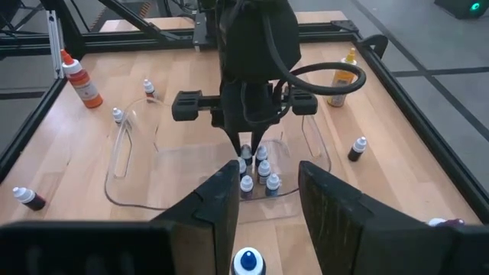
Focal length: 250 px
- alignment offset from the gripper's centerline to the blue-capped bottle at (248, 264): 8 millimetres to the left; 134 millimetres down.
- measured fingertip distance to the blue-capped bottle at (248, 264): 154 millimetres.
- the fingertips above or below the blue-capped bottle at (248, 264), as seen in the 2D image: Above.
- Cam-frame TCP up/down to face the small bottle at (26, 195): Down.
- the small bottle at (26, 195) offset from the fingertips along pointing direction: 193 millimetres.
